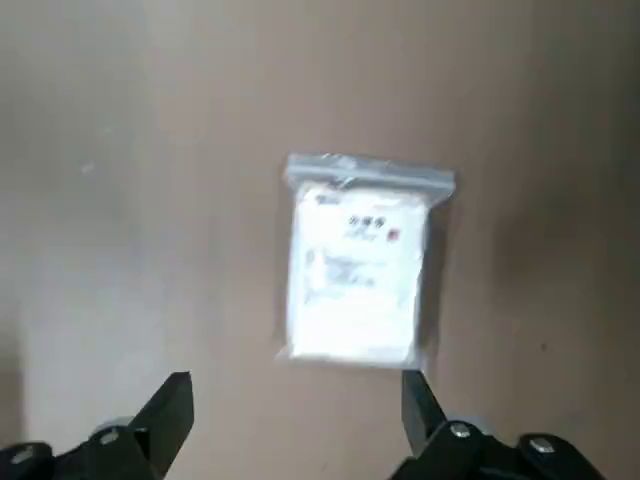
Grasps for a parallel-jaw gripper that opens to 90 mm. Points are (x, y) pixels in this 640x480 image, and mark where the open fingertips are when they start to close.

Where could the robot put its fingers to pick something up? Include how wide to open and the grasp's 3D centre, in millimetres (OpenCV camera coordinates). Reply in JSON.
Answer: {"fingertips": [[277, 259], [431, 261]], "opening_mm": 90, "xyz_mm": [19, 11, 228]}

